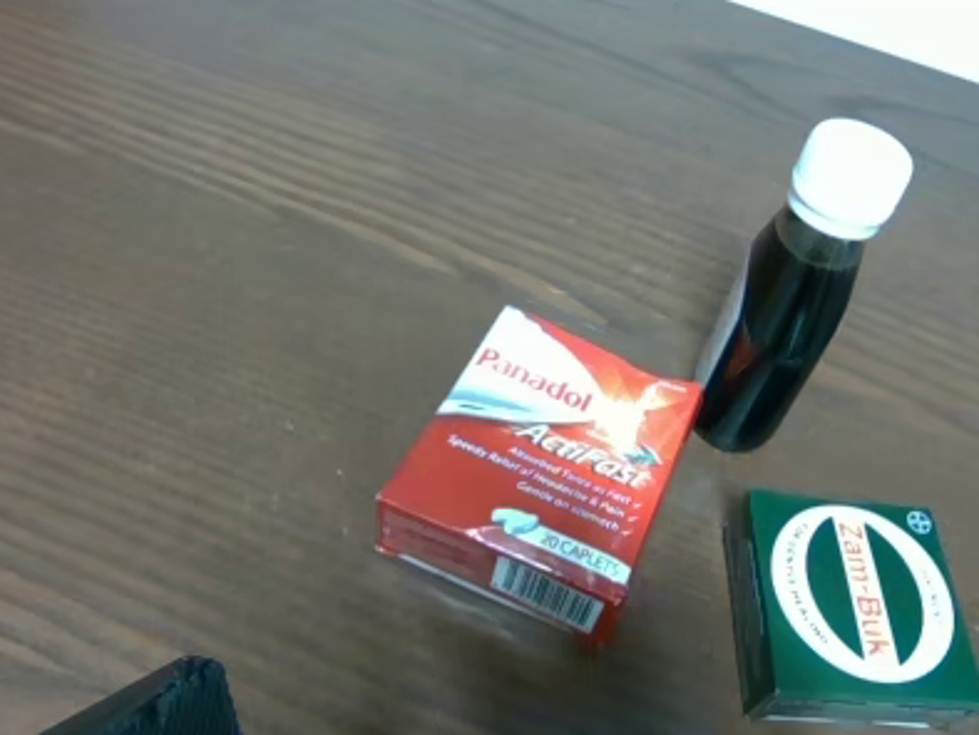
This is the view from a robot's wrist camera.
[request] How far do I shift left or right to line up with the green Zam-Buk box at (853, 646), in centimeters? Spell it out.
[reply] right: seven centimetres
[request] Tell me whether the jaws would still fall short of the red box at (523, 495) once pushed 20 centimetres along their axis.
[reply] no
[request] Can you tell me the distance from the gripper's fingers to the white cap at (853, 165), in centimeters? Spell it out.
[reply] seventeen centimetres
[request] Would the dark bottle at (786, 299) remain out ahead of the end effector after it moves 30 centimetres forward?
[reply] no
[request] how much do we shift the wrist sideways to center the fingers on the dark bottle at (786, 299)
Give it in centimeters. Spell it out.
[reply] right: six centimetres
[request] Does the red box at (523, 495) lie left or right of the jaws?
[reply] left
